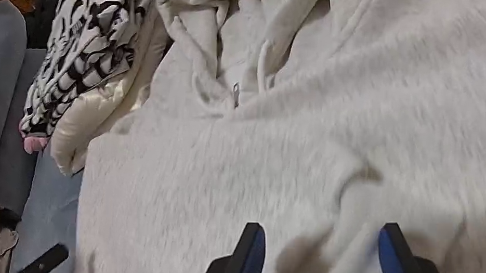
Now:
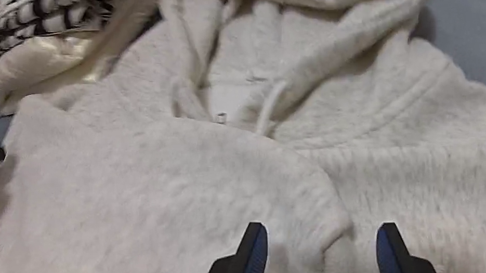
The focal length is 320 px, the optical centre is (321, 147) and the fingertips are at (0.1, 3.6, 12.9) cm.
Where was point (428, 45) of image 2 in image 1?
out of view
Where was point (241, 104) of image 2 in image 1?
[244, 69]
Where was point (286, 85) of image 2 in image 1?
[268, 43]
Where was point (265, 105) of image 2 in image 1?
[258, 63]
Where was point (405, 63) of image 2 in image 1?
out of view
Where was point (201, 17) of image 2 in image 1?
[201, 26]
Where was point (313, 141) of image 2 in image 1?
[300, 73]
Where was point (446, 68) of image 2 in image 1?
out of view
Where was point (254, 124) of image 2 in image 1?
[256, 80]
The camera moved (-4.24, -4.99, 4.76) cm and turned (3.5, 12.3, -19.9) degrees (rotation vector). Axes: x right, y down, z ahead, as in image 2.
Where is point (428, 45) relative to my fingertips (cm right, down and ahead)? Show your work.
Match in image 1: out of view, so can't triangulate
Estimated depth ~ 20.1 cm
Right of the camera ~ 7.3 cm
Down from the camera ~ -6.9 cm
Offset = (right, down, depth) - fingertips = (7.3, -6.9, 20.1) - (0.1, 3.6, 12.9) = (7.2, -10.5, 7.2) cm
Would closing now pinch that exact spot? no
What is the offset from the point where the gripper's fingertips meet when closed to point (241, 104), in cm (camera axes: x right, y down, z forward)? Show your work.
Match in image 1: (244, 69)
Lens distortion: too large to triangulate
Estimated depth ~ 19.8 cm
Right of the camera ~ -5.1 cm
Down from the camera ~ -2.8 cm
Offset = (right, down, depth) - fingertips = (-5.1, -2.8, 19.8) - (0.1, 3.6, 12.9) = (-5.2, -6.4, 6.9) cm
Would closing now pinch that exact spot? no
